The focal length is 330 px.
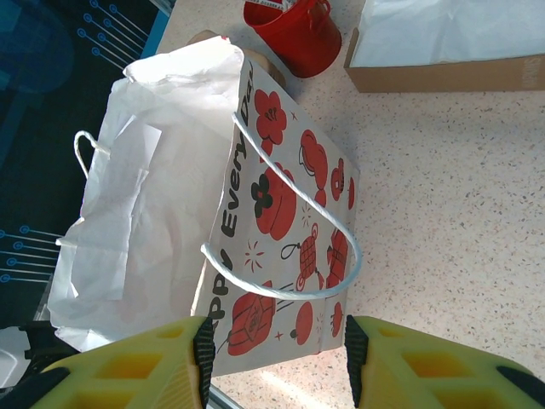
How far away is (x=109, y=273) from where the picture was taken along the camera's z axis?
0.265m

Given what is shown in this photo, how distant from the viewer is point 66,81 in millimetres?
723

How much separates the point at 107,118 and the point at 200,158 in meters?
0.102

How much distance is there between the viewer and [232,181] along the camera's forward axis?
190mm

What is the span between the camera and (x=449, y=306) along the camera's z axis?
0.327m

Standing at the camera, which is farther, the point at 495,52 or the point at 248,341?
the point at 495,52

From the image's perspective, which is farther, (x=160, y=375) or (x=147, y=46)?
(x=147, y=46)

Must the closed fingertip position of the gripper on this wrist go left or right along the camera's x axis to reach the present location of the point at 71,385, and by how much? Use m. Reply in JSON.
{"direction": "left", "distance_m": 0.037}

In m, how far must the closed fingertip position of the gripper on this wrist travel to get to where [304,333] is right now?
0.207

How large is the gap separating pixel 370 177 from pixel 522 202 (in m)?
0.154

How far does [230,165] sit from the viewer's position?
0.618 ft

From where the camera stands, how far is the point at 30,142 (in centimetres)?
69.4

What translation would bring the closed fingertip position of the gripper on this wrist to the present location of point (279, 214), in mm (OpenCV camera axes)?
(3, -30, 158)

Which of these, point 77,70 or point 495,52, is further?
point 77,70

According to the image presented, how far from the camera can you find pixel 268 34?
431mm

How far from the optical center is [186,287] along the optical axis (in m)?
0.329

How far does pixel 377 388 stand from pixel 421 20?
0.426 meters

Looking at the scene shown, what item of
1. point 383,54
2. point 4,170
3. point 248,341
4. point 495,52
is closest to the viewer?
point 248,341

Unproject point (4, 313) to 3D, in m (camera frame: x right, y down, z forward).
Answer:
(-0.586, 0.231, 0.719)

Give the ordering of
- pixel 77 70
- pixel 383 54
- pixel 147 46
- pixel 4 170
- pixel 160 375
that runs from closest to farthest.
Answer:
pixel 160 375, pixel 383 54, pixel 4 170, pixel 77 70, pixel 147 46

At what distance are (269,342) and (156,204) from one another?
0.162 m

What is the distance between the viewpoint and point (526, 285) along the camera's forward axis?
29.9 centimetres

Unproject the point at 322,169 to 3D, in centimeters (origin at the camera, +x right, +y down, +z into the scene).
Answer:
(4.6, -3.6, 31.6)

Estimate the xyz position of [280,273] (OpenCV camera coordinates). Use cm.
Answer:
(0.5, 5.0, 25.1)

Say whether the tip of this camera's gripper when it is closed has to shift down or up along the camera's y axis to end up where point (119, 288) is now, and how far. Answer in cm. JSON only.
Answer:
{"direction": "down", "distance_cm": 3.1}

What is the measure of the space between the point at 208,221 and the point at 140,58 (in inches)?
26.51

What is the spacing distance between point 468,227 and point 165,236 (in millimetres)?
302
